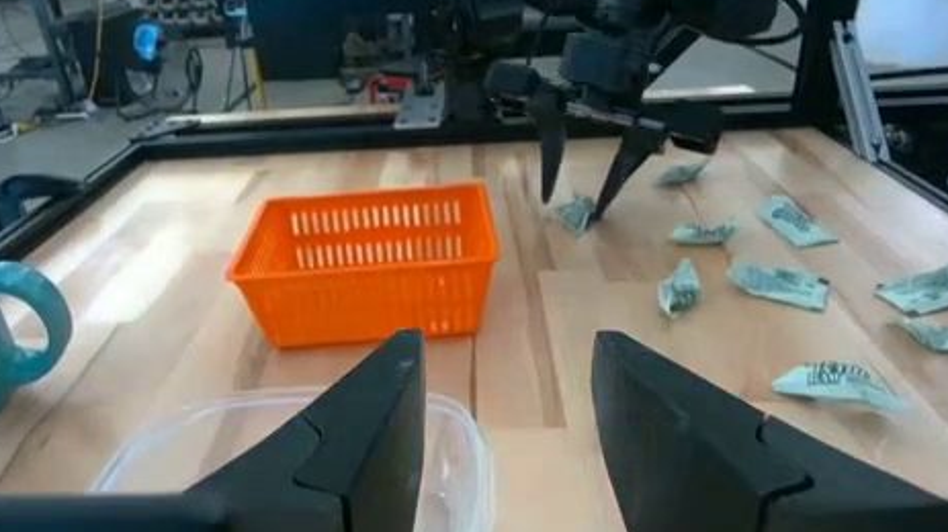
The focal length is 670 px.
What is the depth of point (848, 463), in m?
0.064
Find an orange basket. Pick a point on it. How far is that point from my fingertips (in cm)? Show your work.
Where the fingertips would meet: at (511, 360), depth ≈ 11.0 cm
Orange basket: at (400, 285), depth ≈ 36.8 cm
Ahead = object depth - fingertip depth = 36.8 - 11.0 = 25.8 cm
Right of the fingertips ≈ -3.8 cm
Down from the fingertips ≈ 0.4 cm
Straight-line distance = sqrt(ahead^2 + right^2 + down^2) = sqrt(25.8^2 + (-3.8)^2 + 0.4^2) = 26.1 cm
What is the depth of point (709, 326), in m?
0.387
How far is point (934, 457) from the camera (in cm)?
28.9
